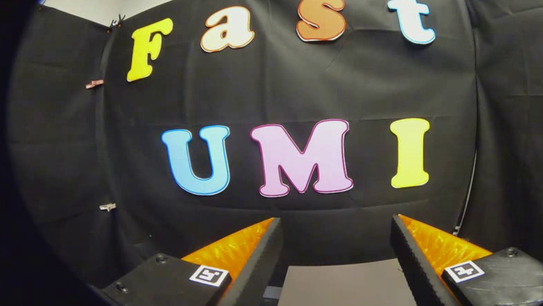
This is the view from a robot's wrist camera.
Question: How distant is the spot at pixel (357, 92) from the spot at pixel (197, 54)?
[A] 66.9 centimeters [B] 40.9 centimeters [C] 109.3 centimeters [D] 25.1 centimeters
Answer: A

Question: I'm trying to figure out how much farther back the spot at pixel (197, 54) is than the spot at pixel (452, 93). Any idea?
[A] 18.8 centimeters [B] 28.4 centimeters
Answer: A

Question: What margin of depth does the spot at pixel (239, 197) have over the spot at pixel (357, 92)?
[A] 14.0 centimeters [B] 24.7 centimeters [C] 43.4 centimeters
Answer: A

